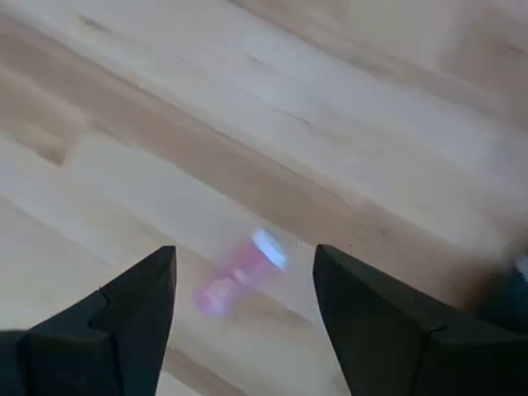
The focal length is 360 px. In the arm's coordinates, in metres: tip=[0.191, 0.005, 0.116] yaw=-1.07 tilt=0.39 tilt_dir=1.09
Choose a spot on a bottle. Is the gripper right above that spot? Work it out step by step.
Bottle: pixel (237, 273)
Spot straight below the gripper: (273, 219)
Gap right in the picture ≈ -0.025 m
Gap up in the picture ≈ -0.038 m
Picture right, in the arm's axes = (cos(yaw), sin(yaw)) = (cos(-1.07), sin(-1.07)) = (0.480, -0.877)
Picture up, in the arm's axes = (-sin(yaw), cos(yaw)) = (0.877, 0.480)
Move = gap right × picture right + gap up × picture up = -0.025 × (0.480, -0.877) + (-0.038) × (0.877, 0.480) = (-0.045, 0.004) m
New position = tip + move = (0.191, 0.005) + (-0.045, 0.004) = (0.146, 0.009) m
Length of the move = √((-0.045)² + 0.004²) = 0.045 m
Lined up (within 0.02 m)? 0.045 ≥ 0.02, so no
